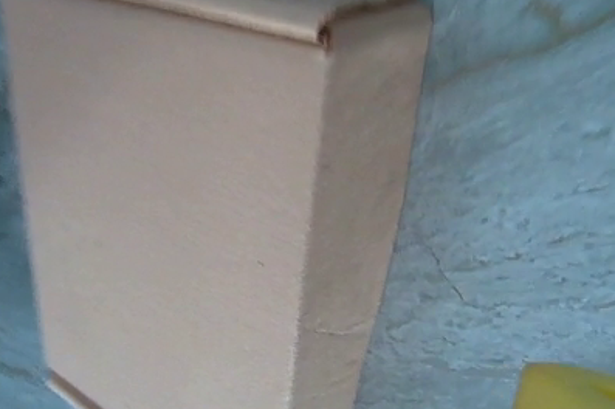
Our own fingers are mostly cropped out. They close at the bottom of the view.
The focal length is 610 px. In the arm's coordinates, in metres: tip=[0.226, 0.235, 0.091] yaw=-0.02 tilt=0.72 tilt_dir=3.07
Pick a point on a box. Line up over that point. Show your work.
Box: at (214, 115)
Going straight down, the gripper lands at: (454, 216)
Offset right in the image ~ -0.037 m
Offset up in the image ~ 0.030 m
Image right, in the arm's axes = (cos(yaw), sin(yaw)) = (cos(-0.02), sin(-0.02)) = (1.000, -0.020)
Image up, in the arm's axes = (-sin(yaw), cos(yaw)) = (0.020, 1.000)
Move = offset right * image right + offset up * image up = -0.037 * (1.000, -0.020) + 0.030 * (0.020, 1.000) = (-0.036, 0.031) m
Goal = tip + move = (0.226, 0.235) + (-0.036, 0.031) = (0.190, 0.266) m
Length of the move = sqrt((-0.036)**2 + 0.031**2) = 0.048 m
Lined up before the move (within 0.02 m)? 0.048 >= 0.02, so no
